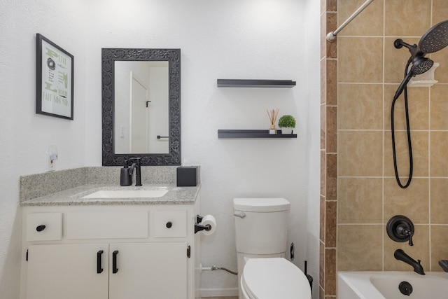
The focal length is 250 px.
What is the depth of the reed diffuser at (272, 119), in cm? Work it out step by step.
Opposite edges: (273, 108), (273, 134)
True span ≈ 20.2 cm
Apparent span = 134 − 108 = 26 px
Depth = focal length × true span ÷ apparent span = 250 × 20.2 ÷ 26 = 194.2 cm
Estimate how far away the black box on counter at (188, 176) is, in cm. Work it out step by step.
Opposite edges: (176, 176), (198, 176)
True span ≈ 16.1 cm
Apparent span = 198 − 176 = 22 px
Depth = focal length × true span ÷ apparent span = 250 × 16.1 ÷ 22 = 183.0 cm
